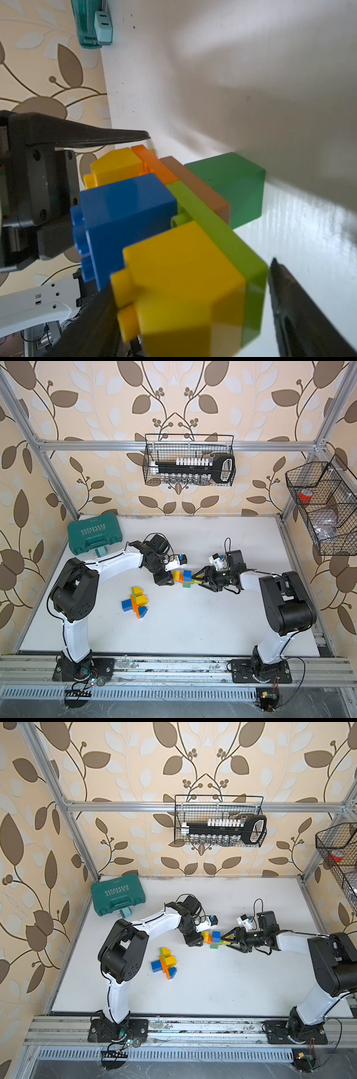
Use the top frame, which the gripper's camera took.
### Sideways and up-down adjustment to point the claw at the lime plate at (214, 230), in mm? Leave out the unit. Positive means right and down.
7, -25

